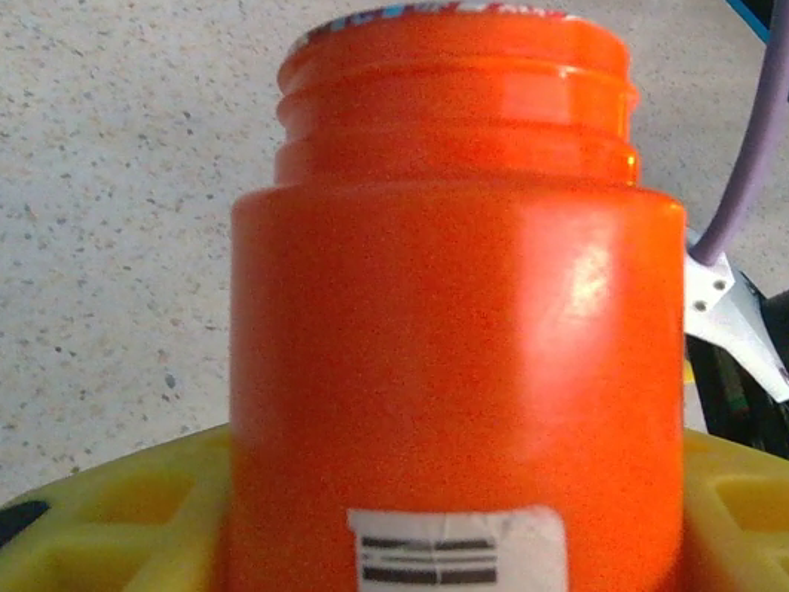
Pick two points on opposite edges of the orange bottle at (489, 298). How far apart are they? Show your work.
Real span ≈ 4.6 cm
Edge pixels: (232, 296), (682, 300)
Span in the image = sqrt((682 - 232)^2 + (300 - 296)^2) = 450 px
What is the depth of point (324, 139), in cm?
5.6
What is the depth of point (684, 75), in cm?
55.7
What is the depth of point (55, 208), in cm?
24.4
